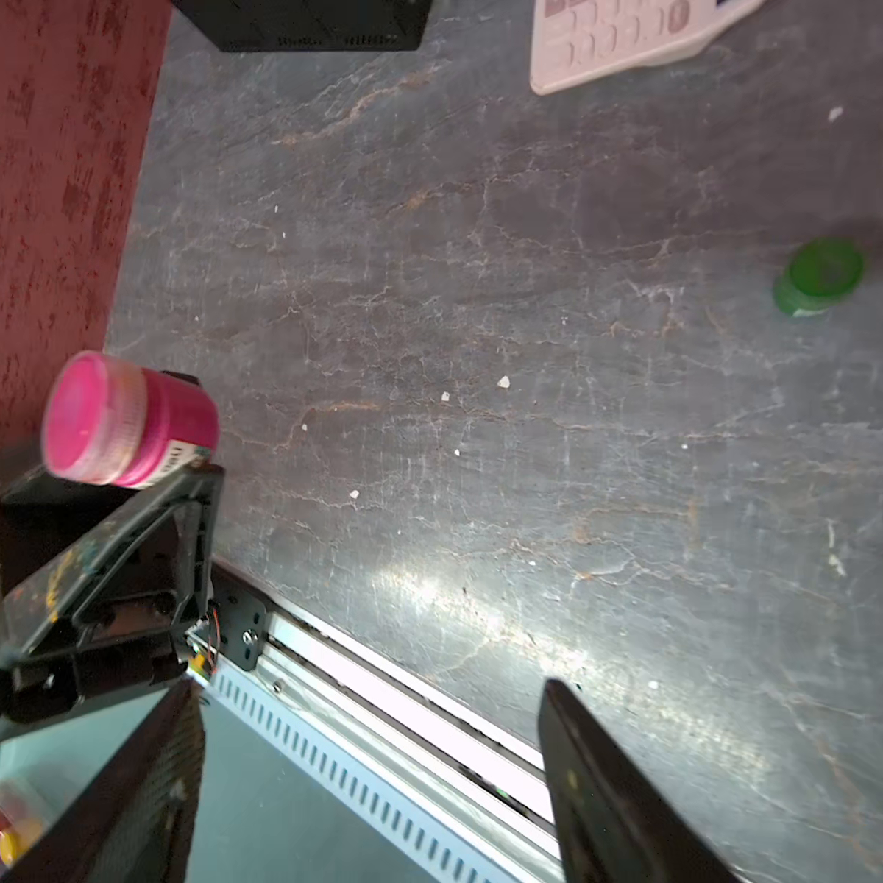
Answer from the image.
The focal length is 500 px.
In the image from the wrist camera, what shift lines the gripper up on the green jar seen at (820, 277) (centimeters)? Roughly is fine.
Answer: right 24 cm / up 4 cm
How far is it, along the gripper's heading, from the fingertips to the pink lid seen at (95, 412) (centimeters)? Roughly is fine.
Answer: about 5 cm
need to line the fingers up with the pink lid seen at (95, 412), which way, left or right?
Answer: left
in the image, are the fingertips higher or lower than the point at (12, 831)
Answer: higher
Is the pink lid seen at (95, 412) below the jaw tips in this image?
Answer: no
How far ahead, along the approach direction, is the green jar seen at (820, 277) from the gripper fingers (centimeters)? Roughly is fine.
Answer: about 21 cm
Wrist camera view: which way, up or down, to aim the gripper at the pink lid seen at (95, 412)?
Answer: up
